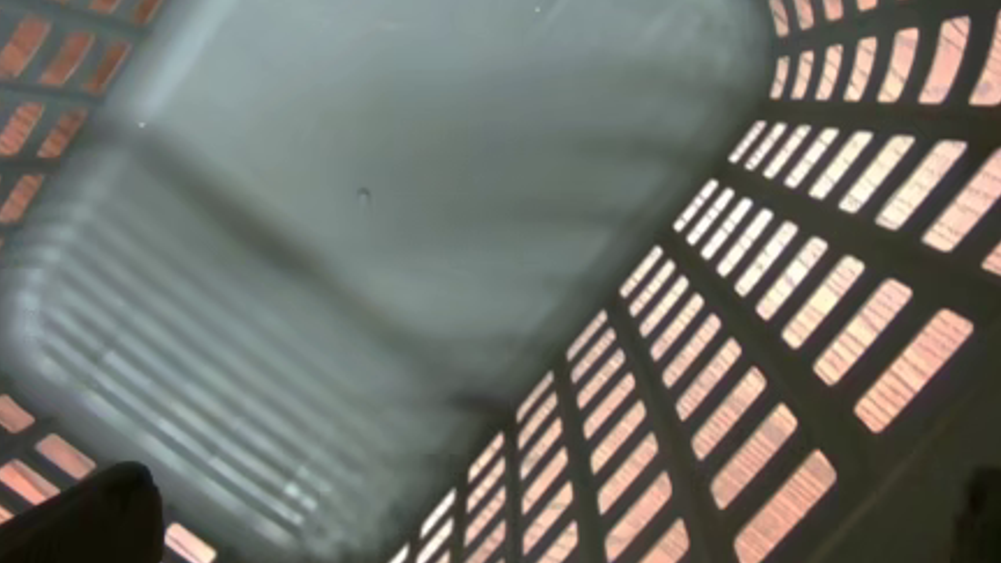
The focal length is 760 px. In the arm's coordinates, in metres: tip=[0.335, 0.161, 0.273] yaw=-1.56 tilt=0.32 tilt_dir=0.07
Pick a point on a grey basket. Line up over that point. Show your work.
Grey basket: pixel (941, 244)
Where the gripper would land: (554, 238)
Gap right in the picture ~ 0.082 m
Gap up in the picture ~ 0.026 m
Picture right, in the arm's axes = (cos(yaw), sin(yaw)) = (cos(-1.56), sin(-1.56)) = (0.011, -1.000)
Picture up, in the arm's axes = (-sin(yaw), cos(yaw)) = (1.000, 0.011)
Move = gap right * picture right + gap up * picture up = 0.082 * (0.011, -1.000) + 0.026 * (1.000, 0.011) = (0.027, -0.082) m
Target = tip + move = (0.335, 0.161) + (0.027, -0.082) = (0.362, 0.079) m
Distance to move = sqrt(0.027**2 + (-0.082)**2) = 0.086 m
Already lined up (within 0.02 m)? 0.086 >= 0.02, so no
